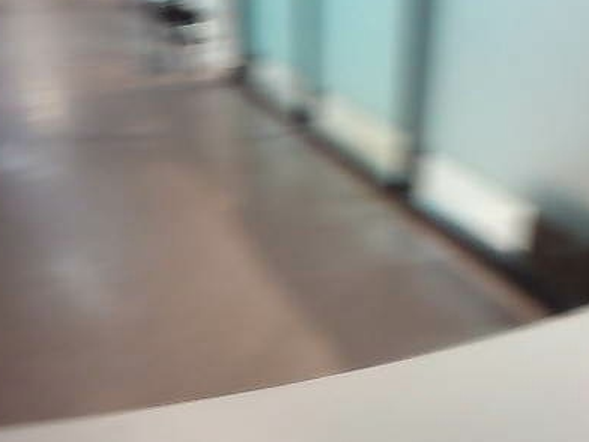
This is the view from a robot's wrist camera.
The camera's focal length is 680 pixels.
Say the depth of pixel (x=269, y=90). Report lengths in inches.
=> Roughly 154.0 in from the viewpoint.
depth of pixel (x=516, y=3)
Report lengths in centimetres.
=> 191.1 cm.
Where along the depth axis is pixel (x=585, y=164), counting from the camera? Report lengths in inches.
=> 69.3 in or so.
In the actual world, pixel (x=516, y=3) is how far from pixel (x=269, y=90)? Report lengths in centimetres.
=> That's roughly 214.2 cm.
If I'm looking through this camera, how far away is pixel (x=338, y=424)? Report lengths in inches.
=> It's about 16.5 in away.
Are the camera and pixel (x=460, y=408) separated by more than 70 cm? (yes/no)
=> No
